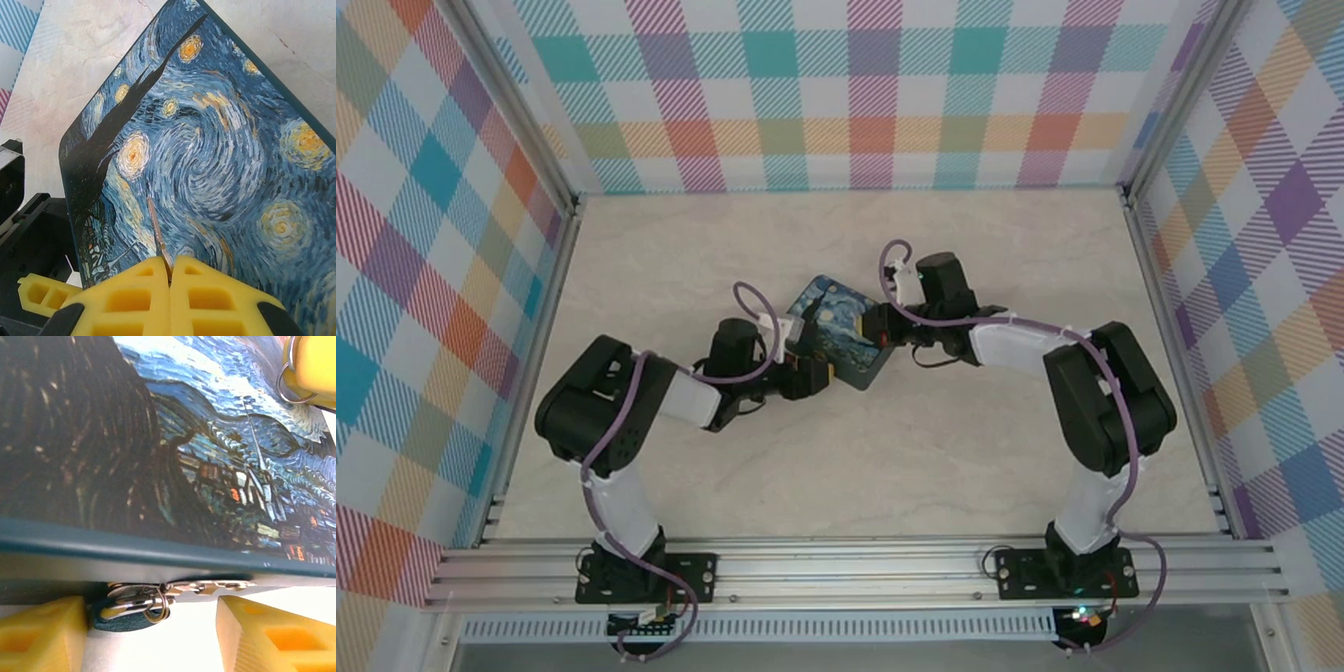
Ranking the surface at (x=262, y=369) and the surface at (x=162, y=415) by depth, the farther comes out as the surface at (x=262, y=369).
Ranking the surface at (x=279, y=643) and the surface at (x=103, y=501) by depth, the farther comes out as the surface at (x=279, y=643).
Ranking the surface at (x=197, y=444) and the surface at (x=304, y=434) by depth, the farther comes out as the surface at (x=304, y=434).
The picture puts the surface at (x=257, y=533) at a depth of 7 cm.
